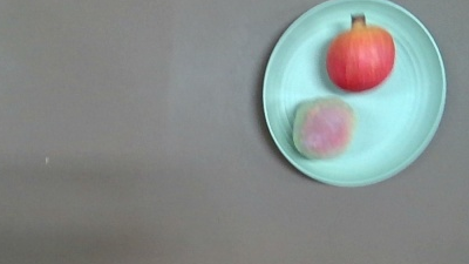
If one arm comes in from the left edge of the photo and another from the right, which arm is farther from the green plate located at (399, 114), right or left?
left
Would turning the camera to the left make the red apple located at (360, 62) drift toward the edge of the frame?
yes
